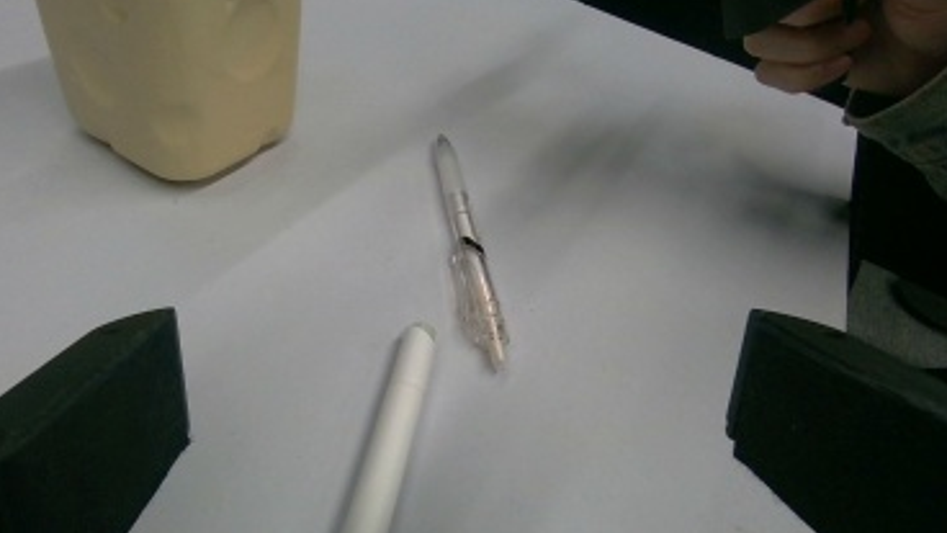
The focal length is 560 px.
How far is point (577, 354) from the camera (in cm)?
23.2
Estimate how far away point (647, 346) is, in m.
0.243
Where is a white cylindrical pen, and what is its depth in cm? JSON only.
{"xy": [366, 523], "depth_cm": 16.0}
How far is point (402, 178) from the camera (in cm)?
28.7
